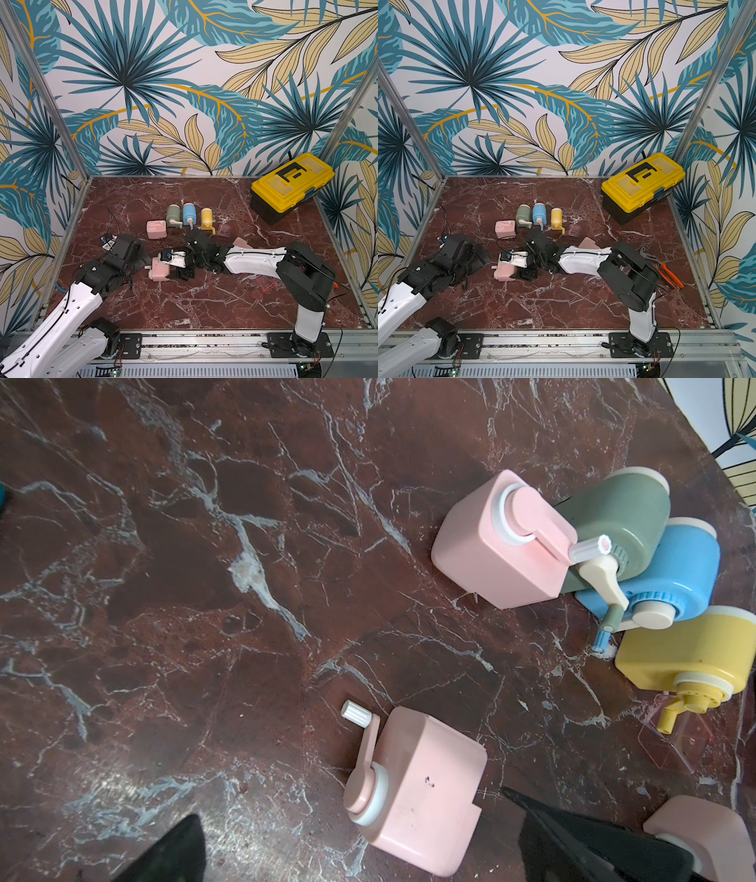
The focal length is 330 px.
Input: how far is the yellow sharpener @ column 689, row 650 off the gripper centerline, left or right? [inches]
Output: right 10.9 inches
Input: If the gripper moves 10 inches in the direction it points, is it still short of the yellow sharpener @ column 689, row 650, or not?
Output: no
